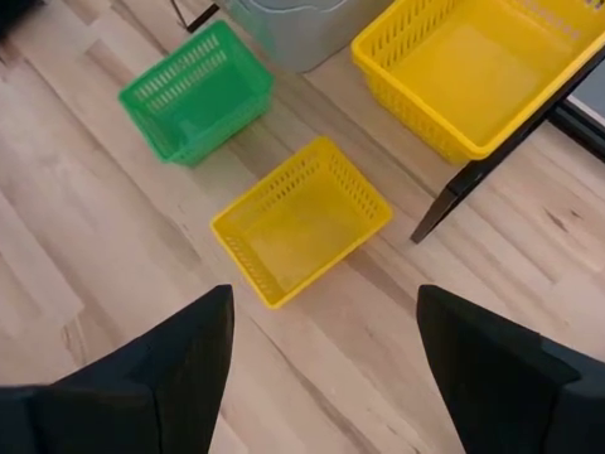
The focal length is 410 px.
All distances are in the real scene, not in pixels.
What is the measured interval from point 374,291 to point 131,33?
474 mm

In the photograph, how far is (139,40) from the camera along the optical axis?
55.2 cm

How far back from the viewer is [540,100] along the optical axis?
0.253 meters

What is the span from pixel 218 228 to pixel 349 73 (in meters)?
0.200

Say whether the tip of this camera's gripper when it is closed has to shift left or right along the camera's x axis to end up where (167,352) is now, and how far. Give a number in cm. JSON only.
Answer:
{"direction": "left", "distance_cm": 3.0}

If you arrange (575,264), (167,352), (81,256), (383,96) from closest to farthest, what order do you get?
(167,352)
(383,96)
(575,264)
(81,256)

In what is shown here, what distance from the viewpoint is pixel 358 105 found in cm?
33.1

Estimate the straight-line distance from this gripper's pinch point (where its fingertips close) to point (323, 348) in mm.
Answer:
341

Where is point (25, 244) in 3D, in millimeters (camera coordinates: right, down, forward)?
(-348, 21, 500)

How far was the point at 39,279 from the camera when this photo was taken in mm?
487

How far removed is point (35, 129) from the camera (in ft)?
1.768

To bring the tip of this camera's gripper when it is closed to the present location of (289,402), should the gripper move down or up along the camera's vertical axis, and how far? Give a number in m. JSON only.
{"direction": "down", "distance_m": 0.164}

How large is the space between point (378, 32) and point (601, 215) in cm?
32.7

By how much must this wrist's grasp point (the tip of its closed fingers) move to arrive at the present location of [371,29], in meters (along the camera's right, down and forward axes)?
(0.039, -0.153, 0.169)

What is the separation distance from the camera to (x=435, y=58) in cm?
32.6

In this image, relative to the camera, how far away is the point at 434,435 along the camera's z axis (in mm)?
401

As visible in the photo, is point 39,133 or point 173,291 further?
point 39,133

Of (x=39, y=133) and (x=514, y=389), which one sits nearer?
(x=514, y=389)

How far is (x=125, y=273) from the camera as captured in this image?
476 mm

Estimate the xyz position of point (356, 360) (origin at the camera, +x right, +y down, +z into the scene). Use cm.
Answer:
(5.6, 13.9, 42.6)

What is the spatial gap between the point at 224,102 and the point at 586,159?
1.379 ft

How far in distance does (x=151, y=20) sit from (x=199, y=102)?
15.4 centimetres

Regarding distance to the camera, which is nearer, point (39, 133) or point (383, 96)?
point (383, 96)

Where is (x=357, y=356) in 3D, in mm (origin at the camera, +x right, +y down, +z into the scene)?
(57, 135, 426)

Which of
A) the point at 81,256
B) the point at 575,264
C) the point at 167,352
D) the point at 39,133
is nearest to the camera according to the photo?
the point at 167,352

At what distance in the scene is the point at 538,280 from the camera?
426 millimetres

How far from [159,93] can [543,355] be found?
51.4 centimetres
